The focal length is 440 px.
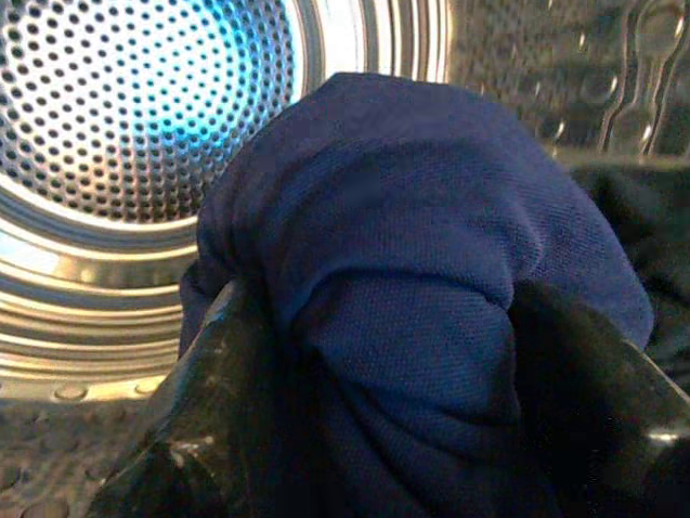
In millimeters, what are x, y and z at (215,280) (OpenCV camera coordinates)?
(-33, 5, 111)

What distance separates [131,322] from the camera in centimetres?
41.6

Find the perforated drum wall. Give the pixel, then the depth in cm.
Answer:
(140, 96), 41.8 cm

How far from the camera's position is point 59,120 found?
15.66 inches

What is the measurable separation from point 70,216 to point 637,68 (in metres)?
0.486

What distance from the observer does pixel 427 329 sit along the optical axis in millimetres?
69

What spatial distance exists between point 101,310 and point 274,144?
0.383 m

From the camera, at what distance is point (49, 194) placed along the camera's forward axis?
1.345ft

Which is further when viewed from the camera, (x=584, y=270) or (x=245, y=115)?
(x=245, y=115)

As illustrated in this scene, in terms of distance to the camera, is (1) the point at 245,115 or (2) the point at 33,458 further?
(1) the point at 245,115

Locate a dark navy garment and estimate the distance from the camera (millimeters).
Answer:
(431, 248), 71 millimeters

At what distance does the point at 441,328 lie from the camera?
6.9cm

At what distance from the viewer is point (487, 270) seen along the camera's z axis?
7.2 centimetres

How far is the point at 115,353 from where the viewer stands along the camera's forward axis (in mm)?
399

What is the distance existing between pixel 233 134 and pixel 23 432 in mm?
316

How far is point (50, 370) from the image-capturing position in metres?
0.373

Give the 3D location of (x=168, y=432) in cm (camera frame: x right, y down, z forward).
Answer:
(-2.1, 2.1, 5.4)

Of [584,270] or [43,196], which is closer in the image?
[584,270]
